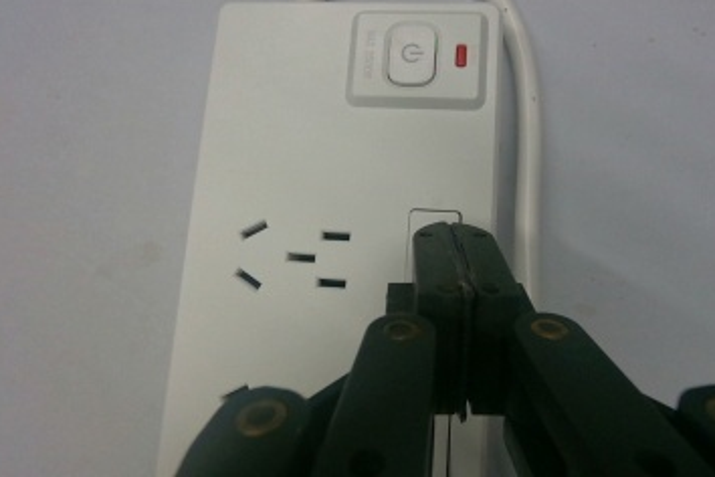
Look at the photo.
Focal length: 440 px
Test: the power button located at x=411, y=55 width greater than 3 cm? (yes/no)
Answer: No
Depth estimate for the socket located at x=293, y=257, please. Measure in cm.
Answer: 11.9
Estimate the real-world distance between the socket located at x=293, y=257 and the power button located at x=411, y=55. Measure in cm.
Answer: 6.5
